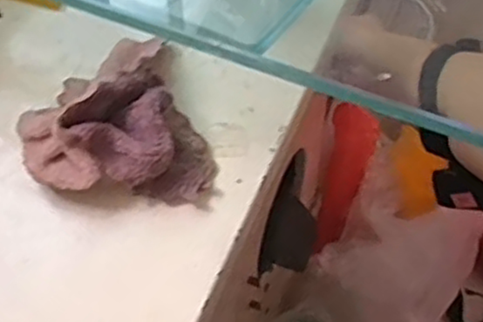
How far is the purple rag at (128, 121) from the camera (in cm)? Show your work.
Opposite edges: (21, 150), (211, 150)
Physical span ≈ 11.0 cm
Span in the image = 211 − 21 = 190 px
Focal length ≈ 690 px
Distance = focal length × physical span ÷ span in the image = 690 × 11.0 ÷ 190 = 39.9 cm
